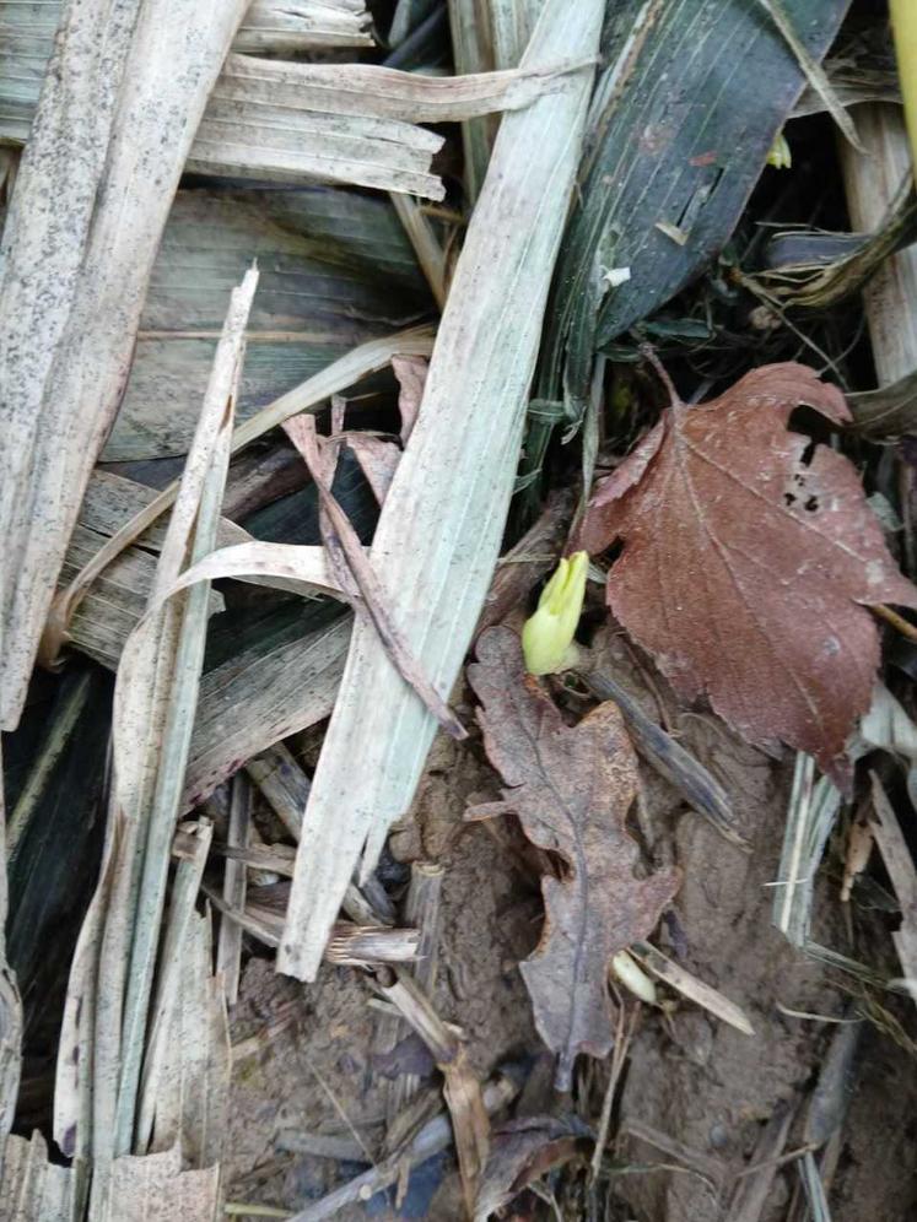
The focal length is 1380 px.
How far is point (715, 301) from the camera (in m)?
0.282
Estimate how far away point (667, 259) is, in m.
0.273
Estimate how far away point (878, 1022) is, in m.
0.272
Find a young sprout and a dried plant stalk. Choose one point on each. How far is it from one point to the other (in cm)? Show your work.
Young sprout: pixel (556, 618), depth ≈ 26.2 cm
Dried plant stalk: pixel (233, 887), depth ≈ 27.7 cm
Difference in the image plane ≈ 8.4 cm
Depth difference = 27.7 − 26.2 = 1.5 cm
Total distance = √(difference in the image plane² + depth difference²) = √(8.4² + 1.5²) = 8.5 cm
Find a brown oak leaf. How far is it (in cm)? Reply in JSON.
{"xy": [575, 830], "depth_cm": 27.3}
